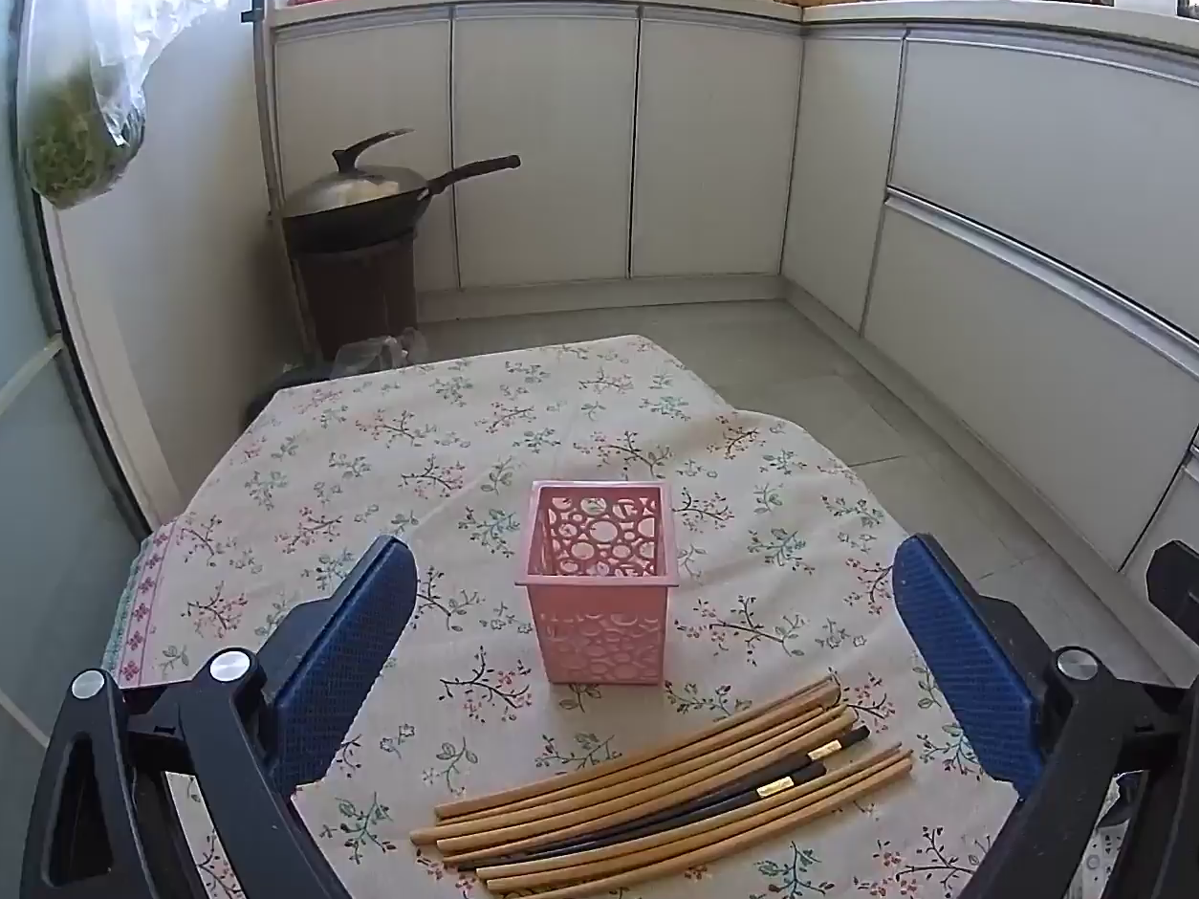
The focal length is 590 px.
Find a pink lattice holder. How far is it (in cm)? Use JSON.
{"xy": [612, 620], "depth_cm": 28.2}
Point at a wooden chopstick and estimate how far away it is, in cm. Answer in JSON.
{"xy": [819, 692], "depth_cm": 30.5}
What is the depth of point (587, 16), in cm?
107.8
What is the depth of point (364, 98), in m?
1.02
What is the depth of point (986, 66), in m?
0.72
